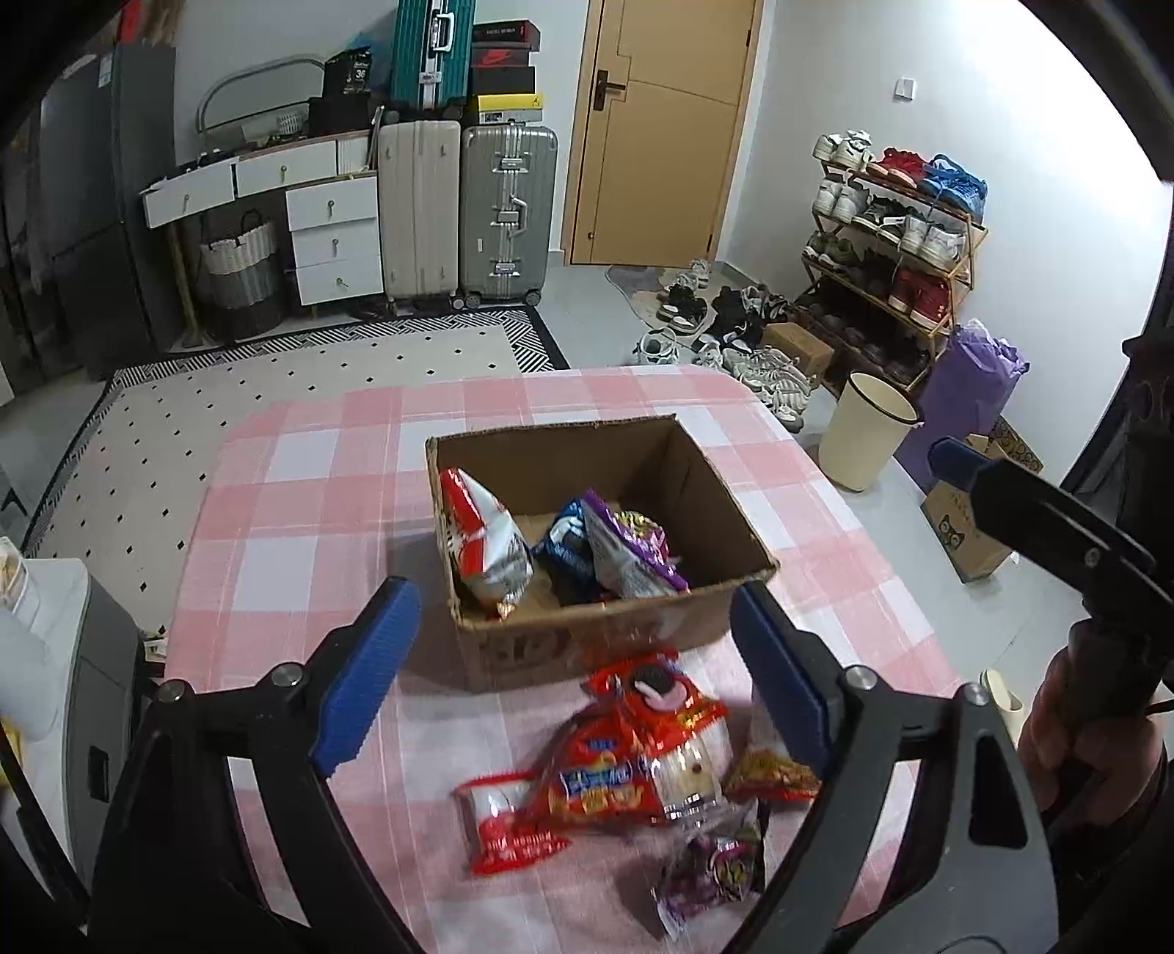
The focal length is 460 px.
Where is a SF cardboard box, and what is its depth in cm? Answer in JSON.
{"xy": [642, 465], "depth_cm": 37.0}
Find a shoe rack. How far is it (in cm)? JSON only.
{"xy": [821, 269], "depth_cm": 158.0}
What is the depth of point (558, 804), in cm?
19.5
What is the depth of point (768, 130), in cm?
197.2
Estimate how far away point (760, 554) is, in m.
0.273
